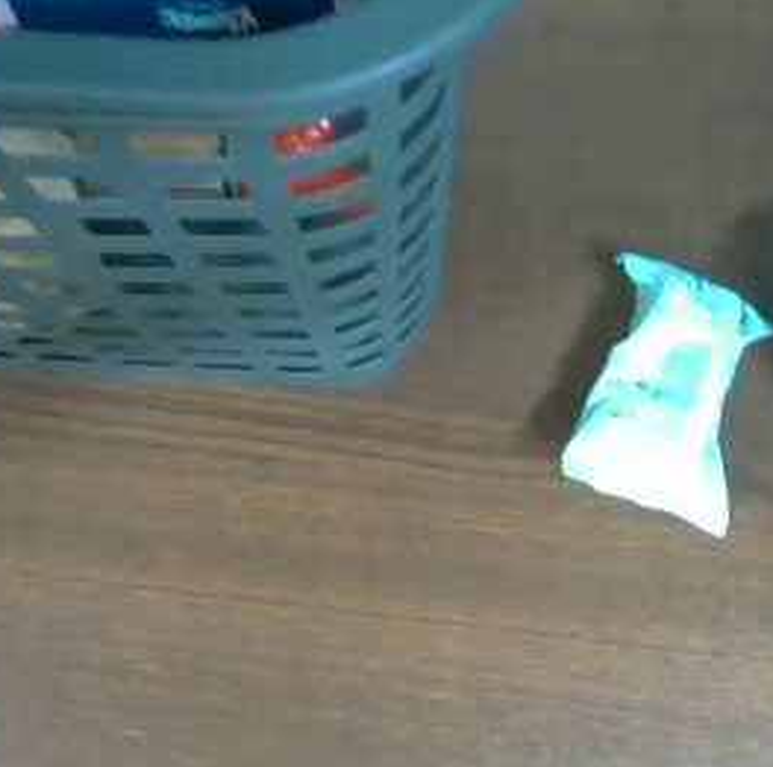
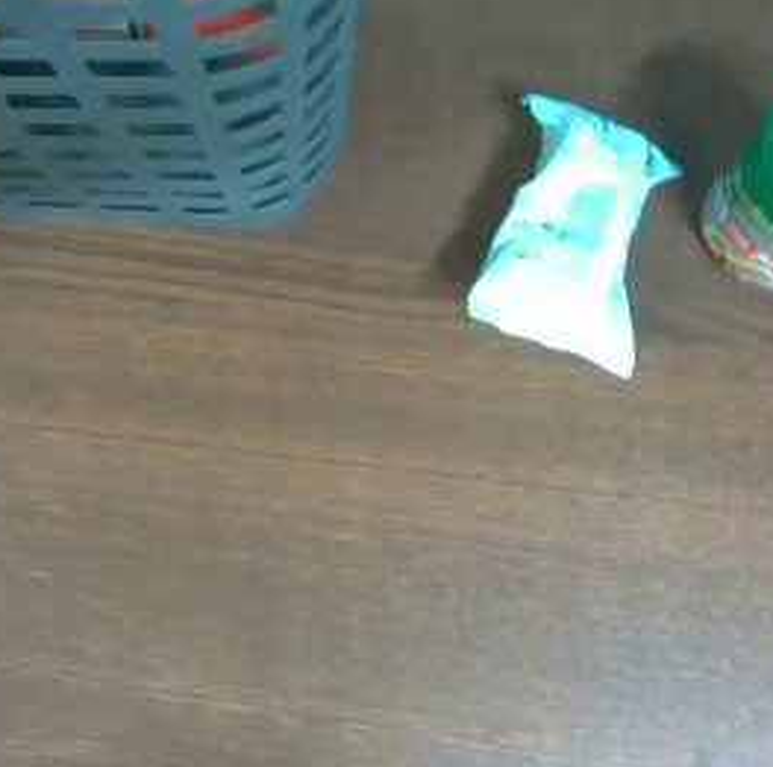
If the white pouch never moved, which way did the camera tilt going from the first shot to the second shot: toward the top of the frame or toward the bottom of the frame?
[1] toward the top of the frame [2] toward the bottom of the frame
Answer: 2
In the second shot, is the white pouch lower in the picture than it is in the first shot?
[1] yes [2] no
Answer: 2
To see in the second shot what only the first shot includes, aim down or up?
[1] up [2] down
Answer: 1
